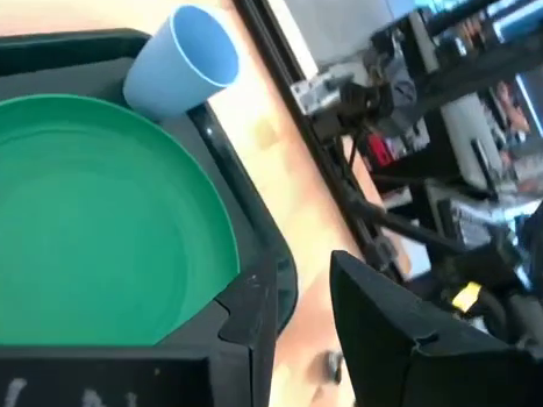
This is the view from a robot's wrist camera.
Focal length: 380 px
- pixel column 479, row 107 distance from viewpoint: 119.4 cm
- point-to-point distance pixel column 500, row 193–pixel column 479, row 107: 34.6 cm
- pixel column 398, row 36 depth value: 99.1 cm
